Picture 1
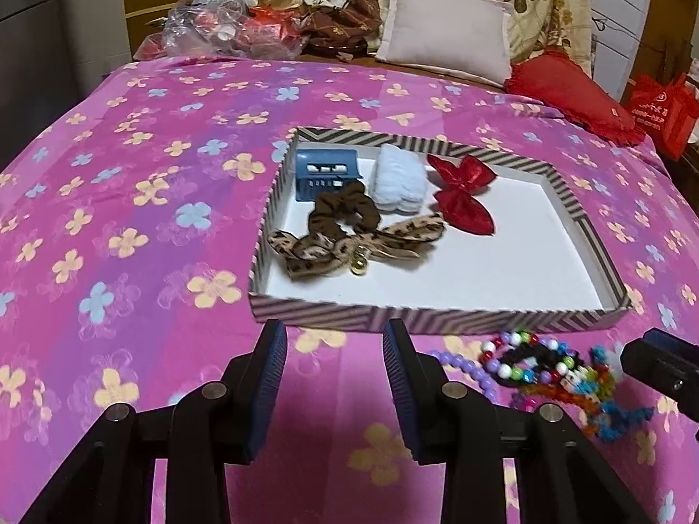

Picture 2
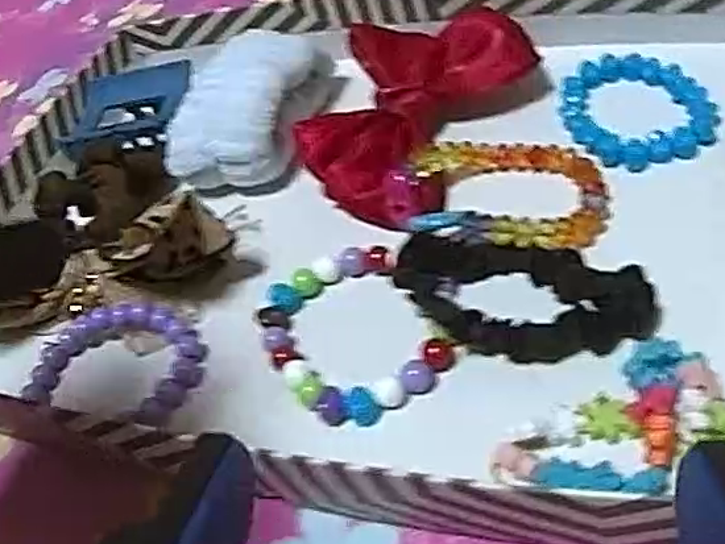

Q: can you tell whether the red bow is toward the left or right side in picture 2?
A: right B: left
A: A
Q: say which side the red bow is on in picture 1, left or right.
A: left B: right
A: B
